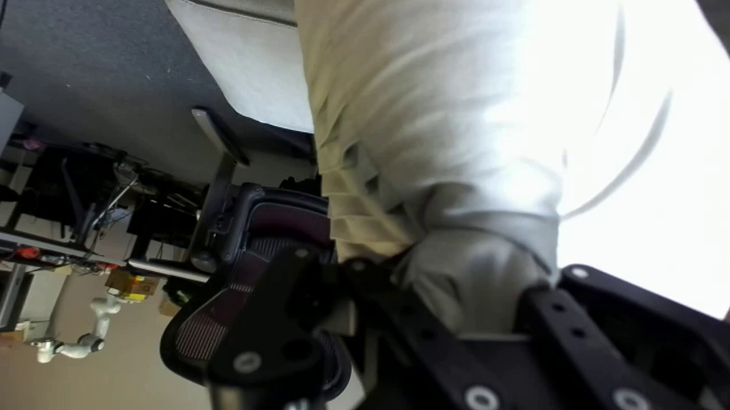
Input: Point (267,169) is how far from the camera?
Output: About 1950 mm.
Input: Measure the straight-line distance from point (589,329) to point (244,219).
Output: Roughly 1184 mm.
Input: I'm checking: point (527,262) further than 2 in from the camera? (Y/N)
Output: Y
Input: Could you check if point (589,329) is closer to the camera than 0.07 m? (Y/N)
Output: N
